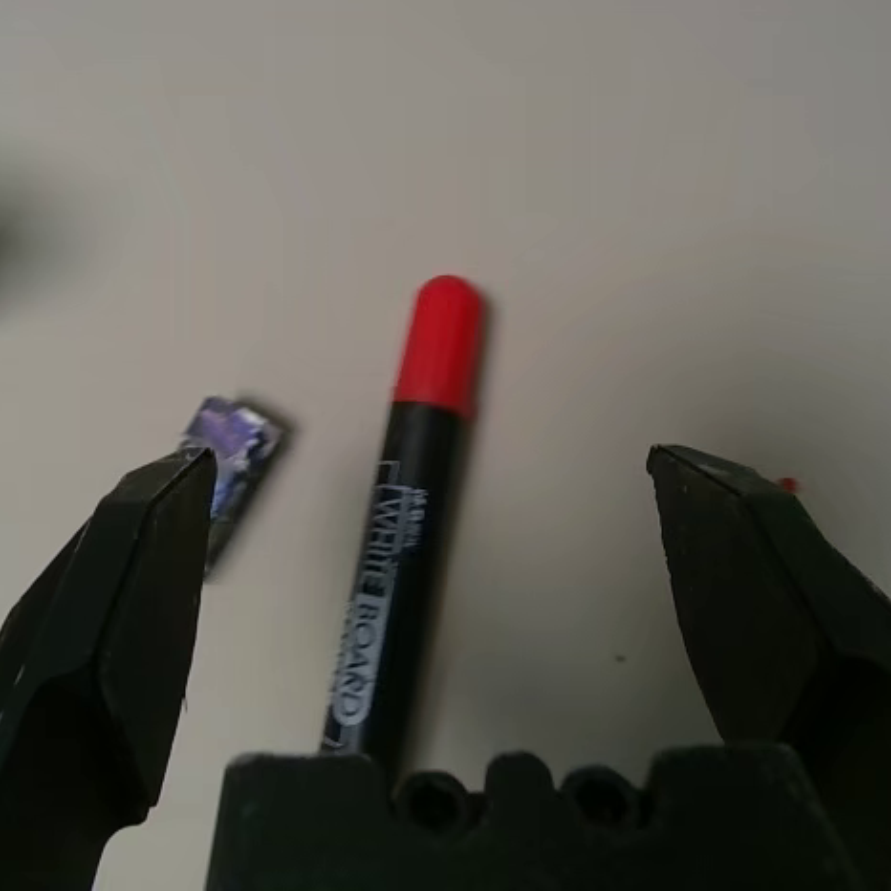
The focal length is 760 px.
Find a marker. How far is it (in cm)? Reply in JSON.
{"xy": [375, 679], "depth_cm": 15.3}
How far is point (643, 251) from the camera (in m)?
0.176
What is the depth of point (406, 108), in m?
0.192
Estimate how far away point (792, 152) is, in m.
0.175
